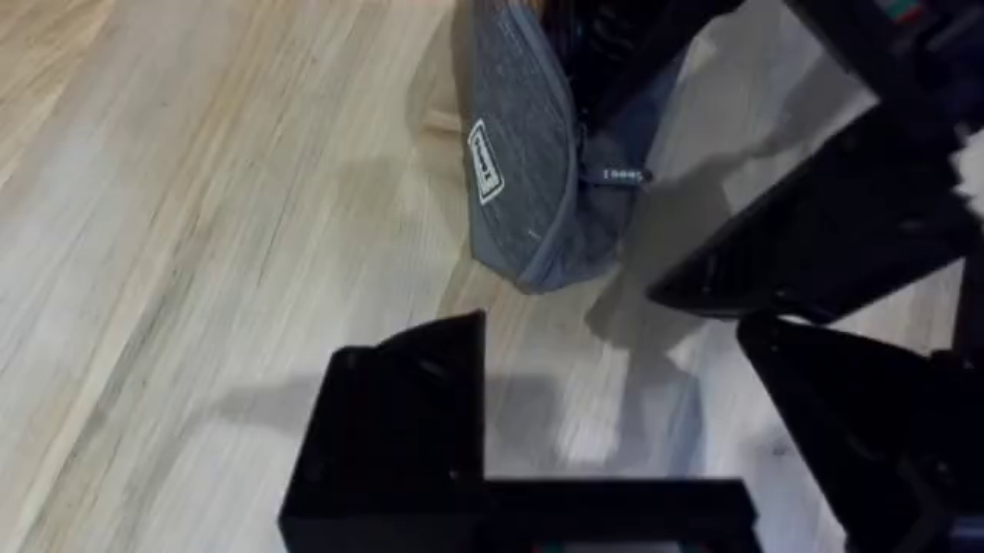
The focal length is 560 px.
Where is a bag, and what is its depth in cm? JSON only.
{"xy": [558, 177], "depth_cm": 24.2}
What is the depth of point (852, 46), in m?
0.152
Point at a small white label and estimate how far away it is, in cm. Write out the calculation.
Position in the image: (489, 182)
Edge pixels: (478, 120), (493, 199)
Size in pixels = sqrt((493 - 478)^2 + (199 - 120)^2) = 80 px
Actual size ≈ 3.8 cm
Distance from the camera = focal length * actual size / size in pixels = 560 * 3.8 / 80 = 26.6 cm
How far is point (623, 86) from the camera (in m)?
0.236
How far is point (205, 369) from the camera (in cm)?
27.8
